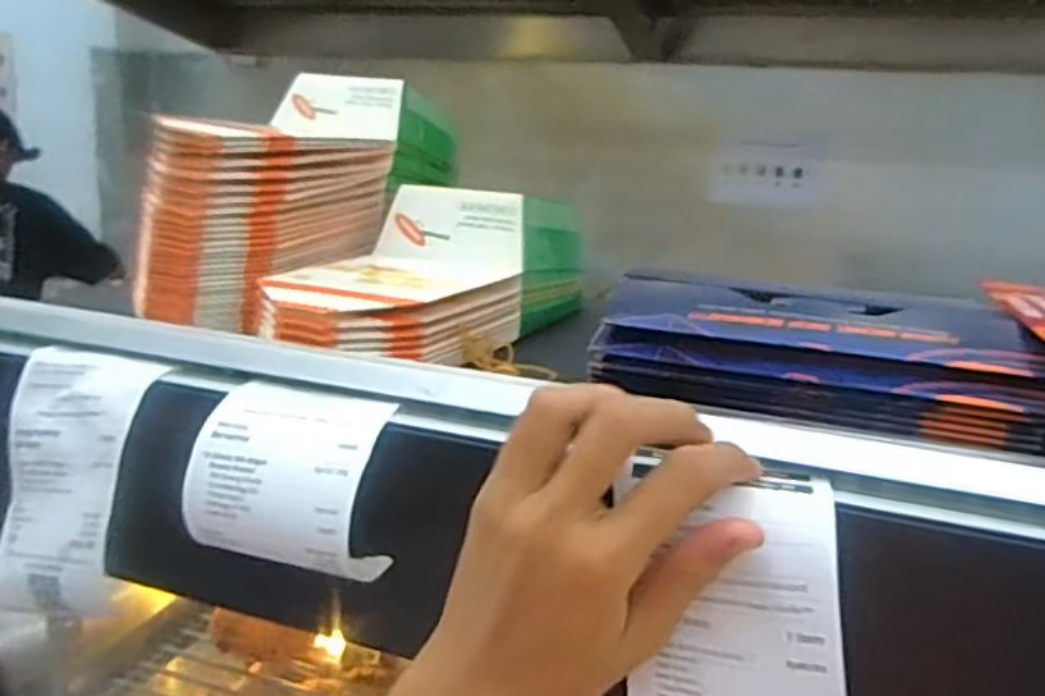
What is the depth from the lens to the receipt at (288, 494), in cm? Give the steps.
Edge pixels: (187, 532), (394, 407)
Real size parallel to the image plane ≈ 10.2 cm
Size in the image = √((394 − 187)² + (532 − 407)²) = 242 px
Focal length ≈ 860 px
Depth = focal length × real size / size in the image = 860 × 10.2 / 242 = 36.2 cm
